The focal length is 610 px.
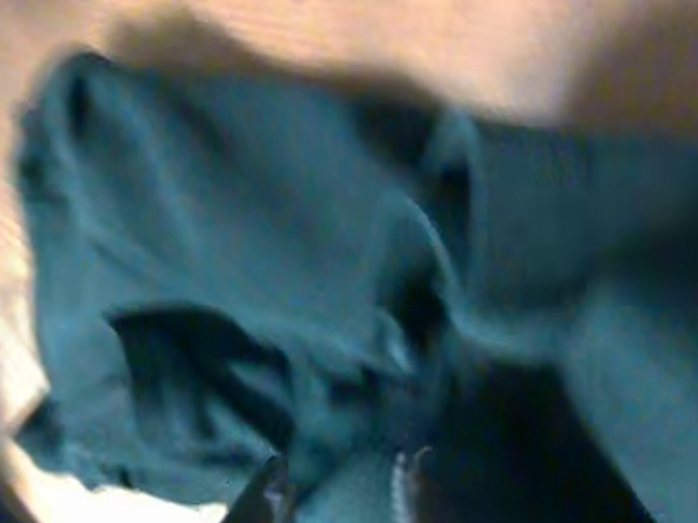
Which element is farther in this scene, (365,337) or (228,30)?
(228,30)

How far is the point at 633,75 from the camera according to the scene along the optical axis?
0.489 feet

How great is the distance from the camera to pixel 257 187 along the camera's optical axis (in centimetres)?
19.3

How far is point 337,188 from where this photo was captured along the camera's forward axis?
17.8 centimetres

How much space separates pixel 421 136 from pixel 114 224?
0.121m

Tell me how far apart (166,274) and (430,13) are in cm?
12.5

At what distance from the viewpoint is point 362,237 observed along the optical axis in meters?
0.171

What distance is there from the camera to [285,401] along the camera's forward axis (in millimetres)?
211

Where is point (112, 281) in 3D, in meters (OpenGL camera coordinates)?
(-0.093, -0.008, -0.235)

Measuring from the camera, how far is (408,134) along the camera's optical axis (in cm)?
17.7

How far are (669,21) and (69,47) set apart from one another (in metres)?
0.262

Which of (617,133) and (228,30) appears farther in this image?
(228,30)

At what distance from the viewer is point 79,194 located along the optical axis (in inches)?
9.09

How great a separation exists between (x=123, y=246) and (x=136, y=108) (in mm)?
51

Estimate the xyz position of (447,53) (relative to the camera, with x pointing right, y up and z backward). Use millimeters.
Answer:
(29, 60, -177)

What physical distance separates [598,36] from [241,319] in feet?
0.453

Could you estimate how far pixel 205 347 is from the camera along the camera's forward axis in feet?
0.731

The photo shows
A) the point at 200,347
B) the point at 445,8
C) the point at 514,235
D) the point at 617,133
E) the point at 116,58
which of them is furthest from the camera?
the point at 116,58

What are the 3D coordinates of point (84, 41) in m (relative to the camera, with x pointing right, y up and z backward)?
(-0.124, 0.103, -0.284)

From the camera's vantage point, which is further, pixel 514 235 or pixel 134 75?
pixel 134 75

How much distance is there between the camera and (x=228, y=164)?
19.9 centimetres

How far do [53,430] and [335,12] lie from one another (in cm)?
22.6

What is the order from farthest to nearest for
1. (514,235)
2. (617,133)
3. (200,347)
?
(200,347)
(617,133)
(514,235)
